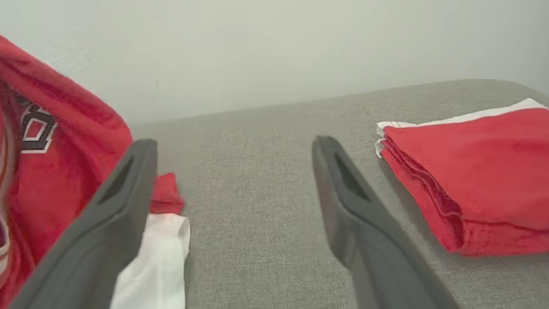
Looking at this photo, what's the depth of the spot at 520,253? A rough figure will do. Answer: Roughly 10 inches.
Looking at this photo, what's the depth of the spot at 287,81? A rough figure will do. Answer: Roughly 25 inches.
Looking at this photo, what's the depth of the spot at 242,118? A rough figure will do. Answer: Roughly 18 inches.
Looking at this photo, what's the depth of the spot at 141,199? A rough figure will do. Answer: Roughly 4 inches.
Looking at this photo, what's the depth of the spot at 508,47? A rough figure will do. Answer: Roughly 25 inches.
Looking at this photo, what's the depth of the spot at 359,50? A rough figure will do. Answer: Roughly 24 inches.
